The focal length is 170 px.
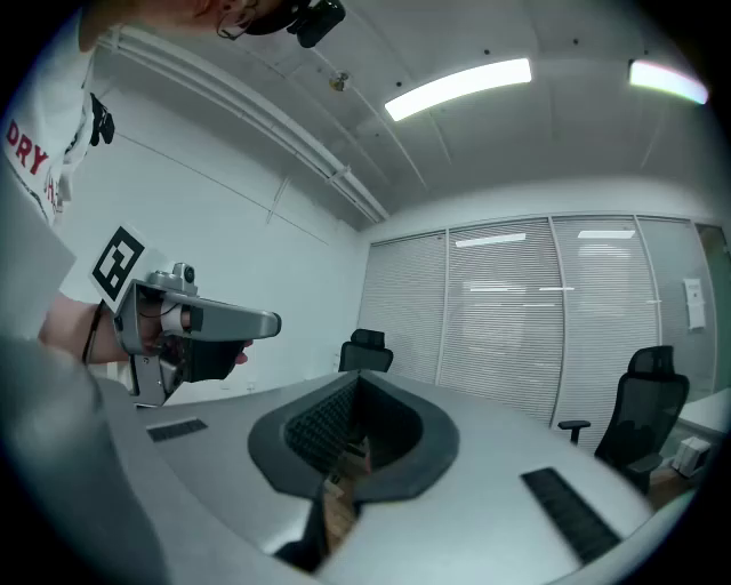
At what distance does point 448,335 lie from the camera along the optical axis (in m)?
1.55

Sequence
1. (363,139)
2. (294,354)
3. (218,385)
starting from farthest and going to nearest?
(363,139), (294,354), (218,385)

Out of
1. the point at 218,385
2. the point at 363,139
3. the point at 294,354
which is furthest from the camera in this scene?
the point at 363,139

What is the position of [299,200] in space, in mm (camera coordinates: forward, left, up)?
(1919, 808, 1096)

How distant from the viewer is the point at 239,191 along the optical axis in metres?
1.39

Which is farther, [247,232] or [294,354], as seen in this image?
[294,354]

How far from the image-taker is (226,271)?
52.65 inches

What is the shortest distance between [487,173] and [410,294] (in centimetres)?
181.0

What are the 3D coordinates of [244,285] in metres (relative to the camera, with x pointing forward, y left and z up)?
(1.465, 1.156, 0.042)

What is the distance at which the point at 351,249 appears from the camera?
8.327 feet

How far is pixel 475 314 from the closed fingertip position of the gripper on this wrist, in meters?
1.70

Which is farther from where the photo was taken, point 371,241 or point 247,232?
point 371,241

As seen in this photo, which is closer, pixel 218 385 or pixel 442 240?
pixel 218 385

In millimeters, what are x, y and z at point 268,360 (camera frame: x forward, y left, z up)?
(1598, 1008, -744)

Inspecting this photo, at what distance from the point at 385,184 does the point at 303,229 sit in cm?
166.8

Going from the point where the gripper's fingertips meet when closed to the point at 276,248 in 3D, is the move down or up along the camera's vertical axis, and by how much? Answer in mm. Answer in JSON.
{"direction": "up", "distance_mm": 493}

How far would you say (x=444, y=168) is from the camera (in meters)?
2.03

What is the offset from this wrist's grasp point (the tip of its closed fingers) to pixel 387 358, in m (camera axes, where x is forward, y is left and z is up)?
(1.411, -0.212, -0.579)

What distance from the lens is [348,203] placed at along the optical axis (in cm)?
256.0

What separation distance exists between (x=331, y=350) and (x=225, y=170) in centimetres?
241.4

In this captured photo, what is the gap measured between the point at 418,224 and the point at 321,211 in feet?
4.23

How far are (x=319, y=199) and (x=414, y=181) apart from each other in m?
1.44

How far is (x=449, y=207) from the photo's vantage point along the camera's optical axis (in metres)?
1.87

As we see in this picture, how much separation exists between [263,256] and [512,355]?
98.49 inches

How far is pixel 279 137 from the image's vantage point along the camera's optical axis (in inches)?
53.04

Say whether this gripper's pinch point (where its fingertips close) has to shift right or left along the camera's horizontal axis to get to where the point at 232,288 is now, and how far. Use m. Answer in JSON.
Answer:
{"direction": "left", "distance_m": 1.230}

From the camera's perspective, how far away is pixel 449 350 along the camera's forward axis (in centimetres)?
150.5
